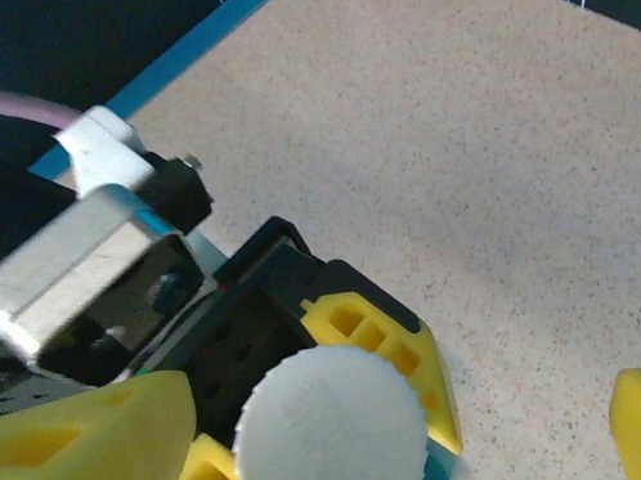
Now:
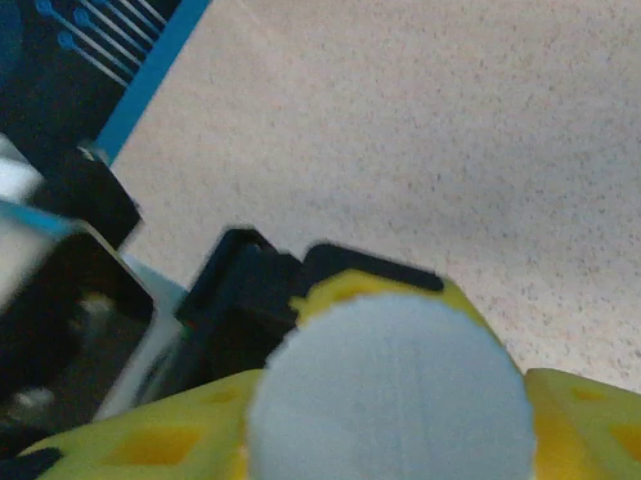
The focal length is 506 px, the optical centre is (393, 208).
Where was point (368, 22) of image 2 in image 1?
[459, 36]
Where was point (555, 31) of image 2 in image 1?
[619, 118]
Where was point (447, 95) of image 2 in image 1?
[501, 136]
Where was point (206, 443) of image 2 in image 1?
on the gripper
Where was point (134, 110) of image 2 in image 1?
[221, 27]
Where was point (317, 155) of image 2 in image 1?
[369, 141]
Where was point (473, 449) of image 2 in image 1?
moved
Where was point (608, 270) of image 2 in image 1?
[574, 347]
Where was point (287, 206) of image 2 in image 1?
[326, 176]
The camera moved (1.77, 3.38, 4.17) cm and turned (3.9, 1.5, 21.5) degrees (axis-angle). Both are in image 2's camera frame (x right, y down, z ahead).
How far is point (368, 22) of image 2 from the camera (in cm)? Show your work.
In image 1: (459, 36)
Lens distortion: small
Without the rotation = (459, 36) rotated by (-3.9, -1.5, -21.5) degrees = (385, 64)
Disparity in y = 64 - 22 = 42 px
Pixels from centre = 64 - 208 = -144 px
Depth = (focal length * move down - pixels from centre * move ahead) / disparity = (506 * 3.38 - (-144) * 4.17) / 42 = (1710.28 - (-600.48)) / 42 = 2310.76 / 42 = 55.0 cm
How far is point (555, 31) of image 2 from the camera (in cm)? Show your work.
In image 1: (619, 118)
Lens distortion: small
Without the rotation = (619, 118) rotated by (-3.9, -1.5, -21.5) degrees = (559, 81)
Disparity in y = 81 - 31 = 50 px
Pixels from centre = 81 - 208 = -127 px
Depth = (focal length * move down - pixels from centre * move ahead) / disparity = (506 * 3.38 - (-127) * 4.17) / 50 = (1710.28 - (-529.59)) / 50 = 2239.87 / 50 = 44.8 cm
